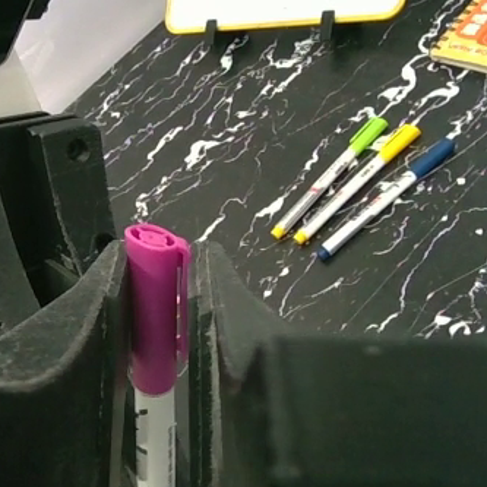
[request] In the camera image, if the gripper moves a little to the left, is it moving away from or toward the white pen @ (443, 151)?
[reply] Away from.
[request] Which sits closer to the frame's right border: the magenta cap @ (157, 253) or the white pen @ (443, 151)?
[reply] The white pen.
[request] Looking from the camera, on which side of the magenta cap @ (157, 253) would you find the yellow-capped pen @ (407, 133), right or left?
[reply] Right.
[request] Moving at the same steady speed straight from the camera, which could the gripper reach first, the white pen @ (443, 151) or the magenta cap @ (157, 253)?
[reply] The magenta cap.
